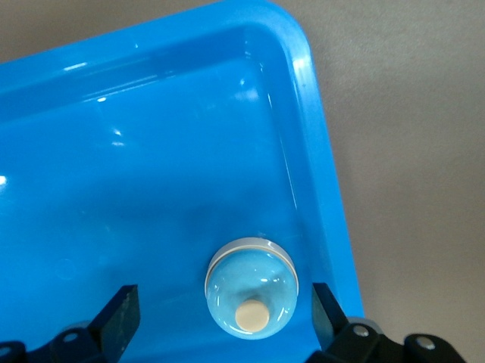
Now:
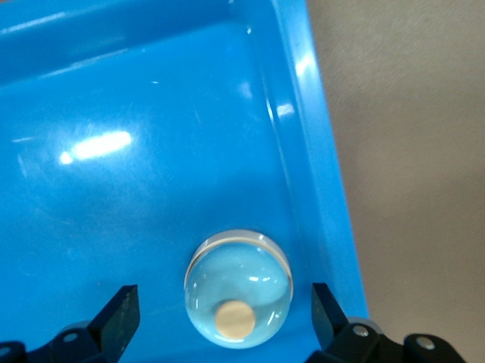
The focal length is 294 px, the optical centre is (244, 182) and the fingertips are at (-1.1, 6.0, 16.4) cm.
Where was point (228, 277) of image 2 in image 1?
[244, 280]
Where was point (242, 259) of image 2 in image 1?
[255, 264]
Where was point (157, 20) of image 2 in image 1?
[184, 57]
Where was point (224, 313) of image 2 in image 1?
[242, 310]
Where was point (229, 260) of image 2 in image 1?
[244, 265]
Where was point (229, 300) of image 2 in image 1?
[246, 299]
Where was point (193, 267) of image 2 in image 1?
[213, 270]
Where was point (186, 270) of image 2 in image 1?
[205, 272]
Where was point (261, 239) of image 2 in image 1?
[269, 245]
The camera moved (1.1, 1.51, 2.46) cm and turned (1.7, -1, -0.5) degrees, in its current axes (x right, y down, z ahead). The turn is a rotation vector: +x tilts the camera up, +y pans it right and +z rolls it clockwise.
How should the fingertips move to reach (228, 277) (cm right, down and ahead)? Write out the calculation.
In image 1: (244, 280)
Lens distortion: small
Without the rotation = (244, 280) rotated by (-1.7, 1, 0.5) degrees = (248, 290)
Shift in x = 248 - 228 = 20 px
Pixels from centre = 248 - 244 = 4 px
Depth = (focal length * move right - pixels from centre * move ahead) / shift = (294 * 1.1 - 4 * 2.46) / 20 = (323.4 - 9.84) / 20 = 313.56 / 20 = 15.7 cm
Right of the camera = (x - centre x) * depth / focal length = (228 - 244) * 15.7 / 294 = -0.9 cm
Down from the camera = (y - centre y) * depth / focal length = (277 - 182) * 15.7 / 294 = 5.1 cm
From the fingertips = (right, down, depth) - fingertips = (-0.9, 5.1, 15.7) - (-1.1, 6.0, 16.4) = (0.2, -0.9, -0.7) cm
Between the fingers? yes
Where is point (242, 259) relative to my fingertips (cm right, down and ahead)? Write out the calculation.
In image 1: (255, 264)
Lens distortion: small
Without the rotation = (255, 264) rotated by (-1.7, 1, 0.5) degrees = (260, 274)
Shift in x = 260 - 242 = 18 px
Pixels from centre = 260 - 244 = 16 px
Depth = (focal length * move right - pixels from centre * move ahead) / shift = (294 * 1.1 - 16 * 2.46) / 18 = (323.4 - 39.36) / 18 = 284.04 / 18 = 15.8 cm
Right of the camera = (x - centre x) * depth / focal length = (242 - 244) * 15.8 / 294 = -0.1 cm
Down from the camera = (y - centre y) * depth / focal length = (259 - 182) * 15.8 / 294 = 4.1 cm
From the fingertips = (right, down, depth) - fingertips = (-0.1, 4.1, 15.8) - (-1.1, 6.0, 16.4) = (1.0, -1.9, -0.6) cm
Between the fingers? no
